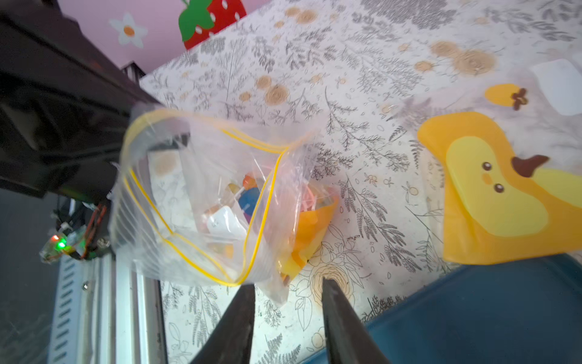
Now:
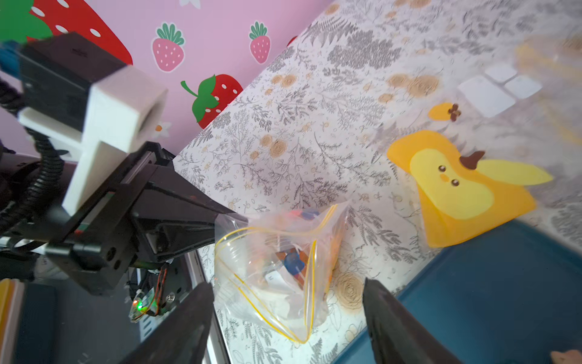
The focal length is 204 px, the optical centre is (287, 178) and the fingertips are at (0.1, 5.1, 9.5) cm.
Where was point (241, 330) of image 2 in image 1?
[184, 300]
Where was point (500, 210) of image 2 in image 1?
[551, 237]
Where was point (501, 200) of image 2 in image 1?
[556, 225]
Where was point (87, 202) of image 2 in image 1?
out of view
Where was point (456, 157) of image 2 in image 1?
[508, 156]
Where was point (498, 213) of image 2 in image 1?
[548, 240]
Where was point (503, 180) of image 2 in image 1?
[567, 199]
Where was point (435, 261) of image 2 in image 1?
[447, 278]
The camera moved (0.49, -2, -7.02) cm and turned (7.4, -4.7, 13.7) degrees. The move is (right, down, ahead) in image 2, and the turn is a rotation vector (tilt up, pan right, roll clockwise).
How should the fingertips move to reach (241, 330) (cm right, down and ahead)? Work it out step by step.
Match in image 1: (184, 300)
Lens distortion: small, but non-square pixels can throw off triangulation
Depth ≈ 28.7 cm
Right of the camera ≈ -6.5 cm
Down from the camera ≈ 20.0 cm
Offset = (right, down, depth) − fingertips = (-6.5, 20.0, 28.7) − (0.1, 5.1, 9.5) = (-6.6, 14.9, 19.2) cm
Between the fingers? no
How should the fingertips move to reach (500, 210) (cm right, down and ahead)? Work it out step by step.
Match in image 1: (551, 237)
Lens distortion: small
Corrected for the turn = (551, 237) rotated by (-7.4, 4.7, -13.7) degrees = (621, 198)
Disparity in x = 621 − 500 = 121 px
Pixels from centre = 621 − 287 = 334 px
Depth = (focal length × move right − pixels from centre × move ahead) ÷ disparity = (204 × 0.49 − 334 × (-7.02)) ÷ 121 = (99.96 − (-2344.68)) ÷ 121 = 2444.64 ÷ 121 = 20.2 cm
Right of the camera ≈ 21.2 cm
Down from the camera ≈ 3.0 cm
Offset = (right, down, depth) − fingertips = (21.2, 3.0, 20.2) − (0.1, 5.1, 9.5) = (21.1, -2.1, 10.7) cm
Between the fingers? no
